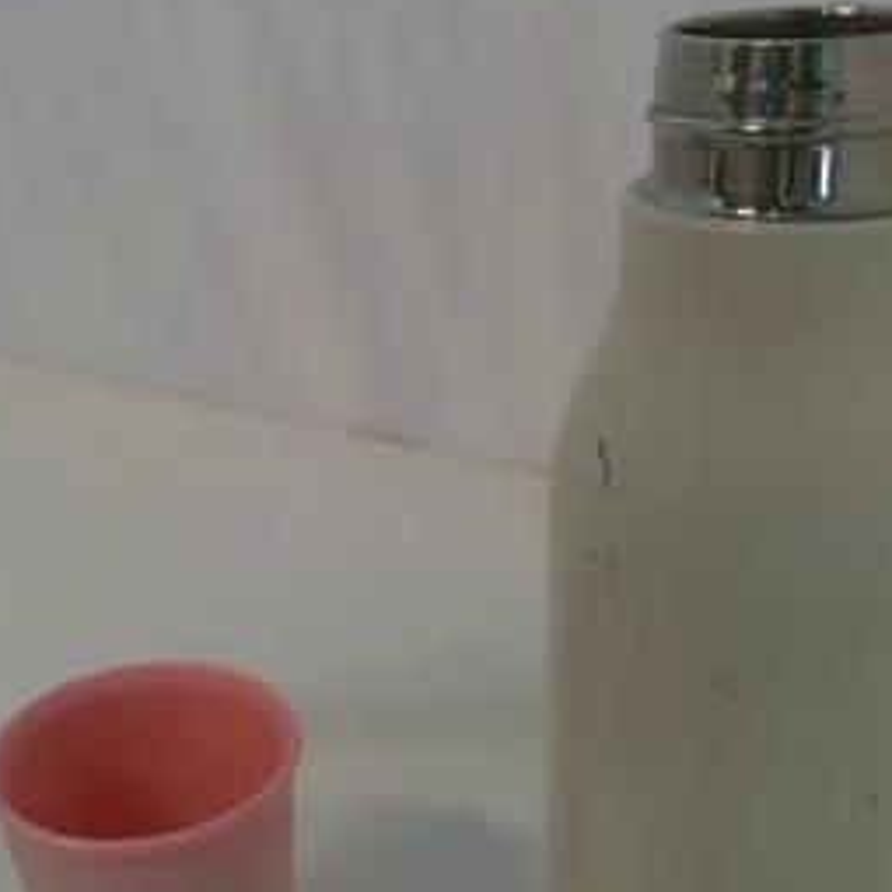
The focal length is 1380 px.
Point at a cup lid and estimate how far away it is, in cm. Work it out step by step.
Position in the image: (148, 869)
Opposite edges: (26, 890), (292, 890)
Span in pixels = 292 - 26 = 266 px
True span: about 5.6 cm
Depth = focal length * true span / span in pixels = 1380 * 5.6 / 266 = 29.1 cm
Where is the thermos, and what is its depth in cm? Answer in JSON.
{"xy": [774, 690], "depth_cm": 19.8}
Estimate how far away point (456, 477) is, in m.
0.612
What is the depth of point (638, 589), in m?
0.204
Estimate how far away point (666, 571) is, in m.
0.200
